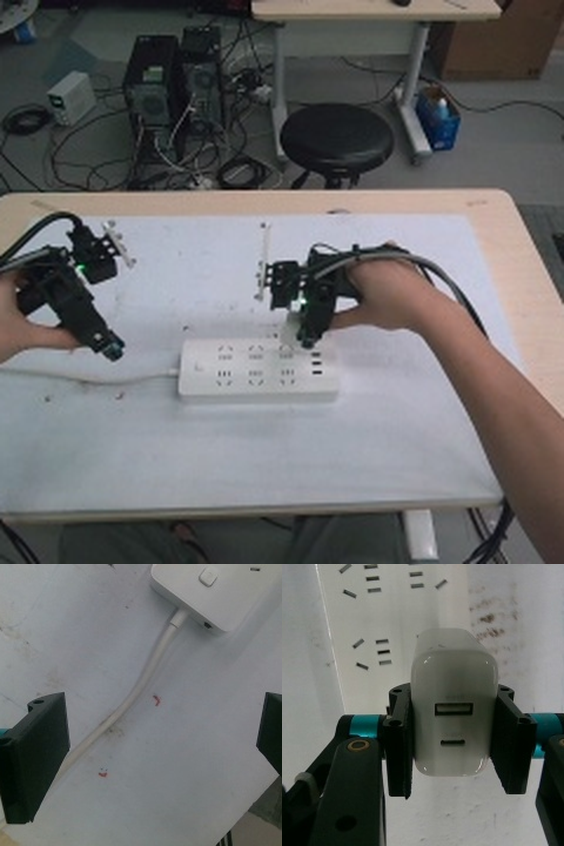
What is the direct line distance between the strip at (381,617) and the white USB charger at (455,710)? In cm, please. about 8.8 centimetres
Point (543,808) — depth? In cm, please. about 7.5 centimetres
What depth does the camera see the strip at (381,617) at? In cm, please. about 15.2 centimetres
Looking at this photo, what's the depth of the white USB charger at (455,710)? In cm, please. about 9.3 centimetres
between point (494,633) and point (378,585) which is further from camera point (494,633)
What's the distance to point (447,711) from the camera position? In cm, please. about 9.3 centimetres
